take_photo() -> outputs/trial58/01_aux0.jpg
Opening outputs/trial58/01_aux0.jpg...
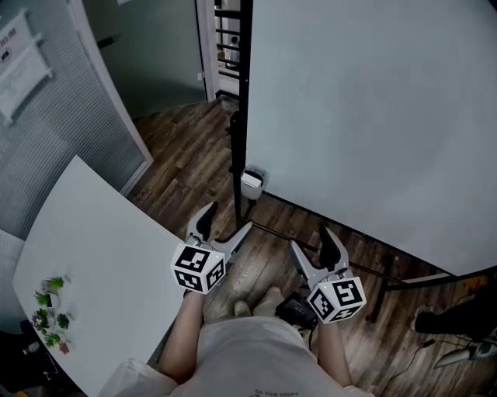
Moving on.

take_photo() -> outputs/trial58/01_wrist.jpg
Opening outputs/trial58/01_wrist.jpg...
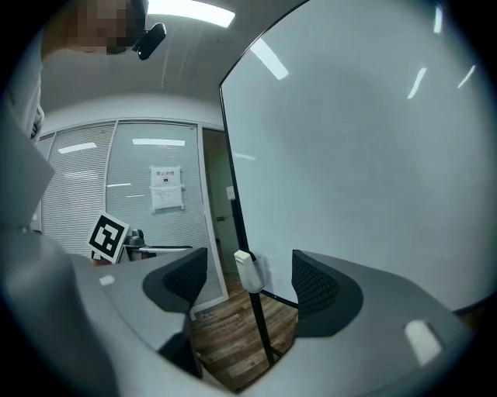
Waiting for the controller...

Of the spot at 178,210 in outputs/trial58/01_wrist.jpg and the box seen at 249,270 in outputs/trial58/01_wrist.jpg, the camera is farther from the spot at 178,210 in outputs/trial58/01_wrist.jpg.
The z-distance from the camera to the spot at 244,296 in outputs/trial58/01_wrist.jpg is 49.9 inches.
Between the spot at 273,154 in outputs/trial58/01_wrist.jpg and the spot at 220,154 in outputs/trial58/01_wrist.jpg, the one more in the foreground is the spot at 273,154 in outputs/trial58/01_wrist.jpg.
